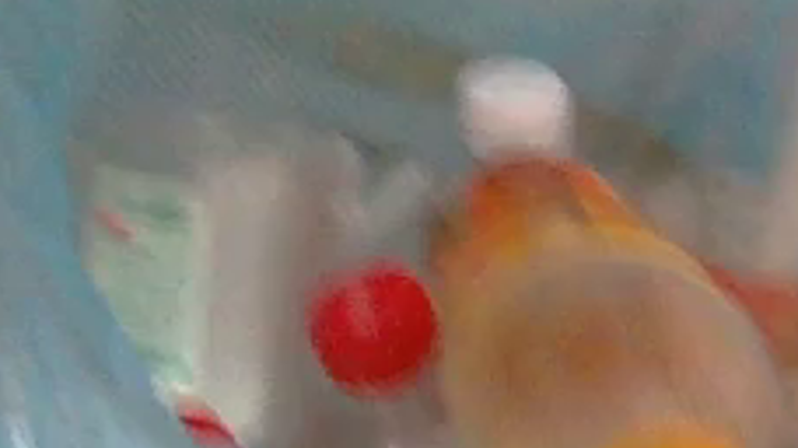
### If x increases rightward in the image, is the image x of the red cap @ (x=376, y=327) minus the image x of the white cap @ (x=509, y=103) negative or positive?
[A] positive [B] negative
B

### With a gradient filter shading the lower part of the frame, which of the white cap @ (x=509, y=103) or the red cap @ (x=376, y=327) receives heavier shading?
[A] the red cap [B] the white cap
A

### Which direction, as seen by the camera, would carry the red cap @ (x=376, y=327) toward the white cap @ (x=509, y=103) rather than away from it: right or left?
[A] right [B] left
A

